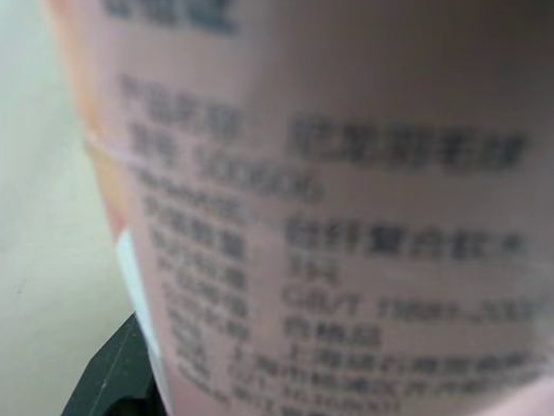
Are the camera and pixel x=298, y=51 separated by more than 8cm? no
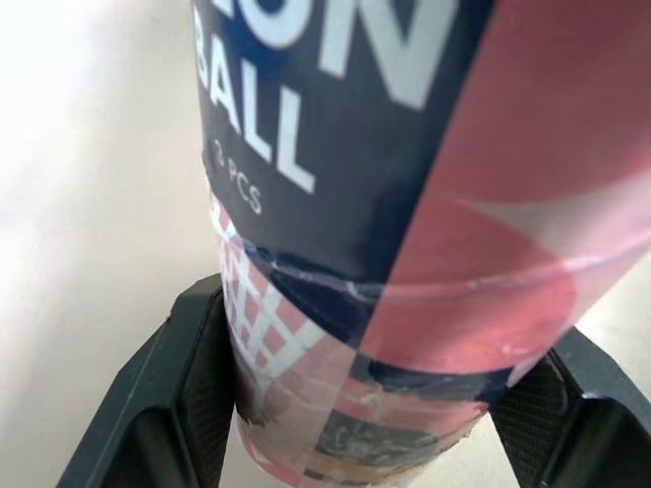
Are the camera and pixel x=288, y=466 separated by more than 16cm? no
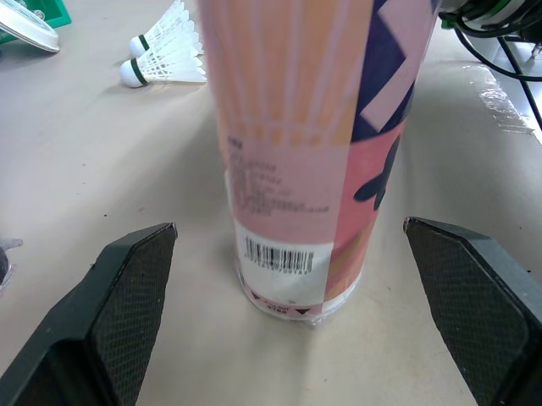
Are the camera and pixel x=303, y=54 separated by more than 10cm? no
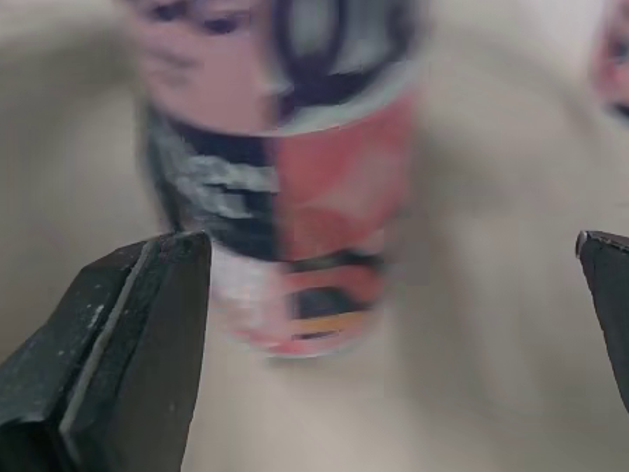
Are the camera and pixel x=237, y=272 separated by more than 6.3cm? yes
